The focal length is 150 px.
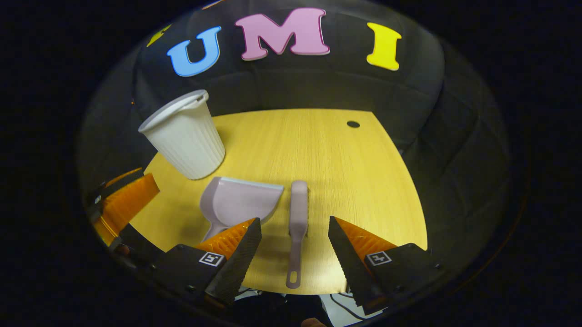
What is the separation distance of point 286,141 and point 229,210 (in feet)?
0.918

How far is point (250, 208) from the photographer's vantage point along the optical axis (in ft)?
0.995

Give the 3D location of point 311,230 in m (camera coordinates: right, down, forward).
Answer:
(0.040, 0.149, 0.270)

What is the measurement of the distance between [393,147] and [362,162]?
17.0 cm

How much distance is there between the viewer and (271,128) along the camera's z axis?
0.498 metres

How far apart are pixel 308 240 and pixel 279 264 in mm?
83

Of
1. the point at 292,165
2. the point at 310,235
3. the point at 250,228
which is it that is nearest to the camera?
the point at 250,228

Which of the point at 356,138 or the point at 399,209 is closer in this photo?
the point at 399,209

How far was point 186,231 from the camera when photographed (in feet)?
0.858

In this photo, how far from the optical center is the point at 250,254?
101 mm

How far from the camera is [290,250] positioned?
9.54 inches

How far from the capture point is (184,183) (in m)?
0.363

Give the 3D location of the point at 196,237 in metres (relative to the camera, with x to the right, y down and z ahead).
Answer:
(-0.230, 0.193, 0.256)

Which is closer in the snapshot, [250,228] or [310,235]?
[250,228]

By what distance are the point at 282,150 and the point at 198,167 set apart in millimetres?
249

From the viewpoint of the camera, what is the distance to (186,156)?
297 millimetres

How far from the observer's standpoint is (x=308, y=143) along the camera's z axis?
43.6 cm

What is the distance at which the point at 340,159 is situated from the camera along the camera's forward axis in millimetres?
389

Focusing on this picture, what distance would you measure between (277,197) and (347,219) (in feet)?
0.539

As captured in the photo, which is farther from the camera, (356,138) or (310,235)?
(356,138)

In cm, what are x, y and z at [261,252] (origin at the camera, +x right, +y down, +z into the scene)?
(-6.1, 19.4, 24.0)

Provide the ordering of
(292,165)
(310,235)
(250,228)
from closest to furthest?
(250,228) → (310,235) → (292,165)

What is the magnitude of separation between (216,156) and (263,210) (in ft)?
0.755
